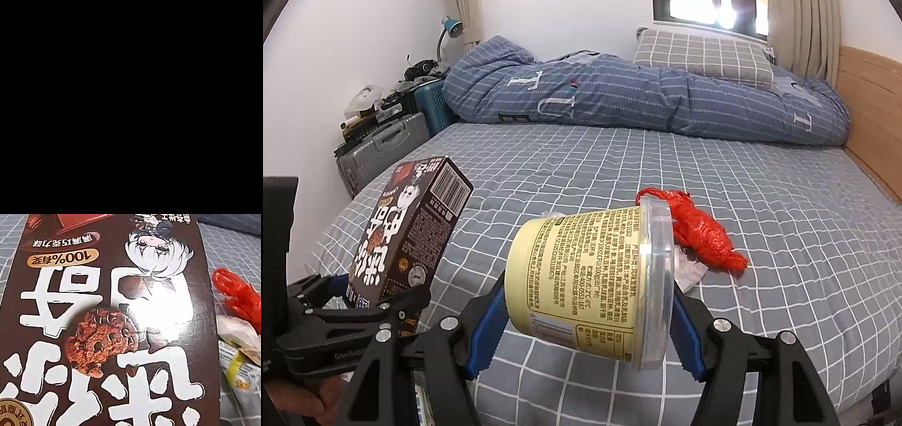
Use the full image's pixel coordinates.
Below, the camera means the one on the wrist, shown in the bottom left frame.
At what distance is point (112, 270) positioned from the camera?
0.310ft

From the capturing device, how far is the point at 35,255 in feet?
0.32

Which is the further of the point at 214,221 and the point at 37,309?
the point at 214,221

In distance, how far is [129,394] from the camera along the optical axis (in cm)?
7.4

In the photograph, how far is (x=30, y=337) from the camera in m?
0.08

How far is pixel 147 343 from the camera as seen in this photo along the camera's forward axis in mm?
82

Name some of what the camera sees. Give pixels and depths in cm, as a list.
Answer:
- cookie box (97,353): 7.9 cm

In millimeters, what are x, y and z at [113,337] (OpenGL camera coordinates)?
(-6, -6, -82)

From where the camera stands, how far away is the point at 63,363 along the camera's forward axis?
0.251 ft

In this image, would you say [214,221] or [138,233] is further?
[214,221]

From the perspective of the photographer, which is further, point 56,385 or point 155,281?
point 155,281

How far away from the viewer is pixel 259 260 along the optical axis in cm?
46.9

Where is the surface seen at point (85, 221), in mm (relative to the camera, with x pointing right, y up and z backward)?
(-20, 48, -107)

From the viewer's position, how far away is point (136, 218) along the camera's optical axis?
0.11 m

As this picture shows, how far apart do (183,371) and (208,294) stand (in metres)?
0.03

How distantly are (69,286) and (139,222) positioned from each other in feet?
0.16

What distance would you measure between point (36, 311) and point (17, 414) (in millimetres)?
39
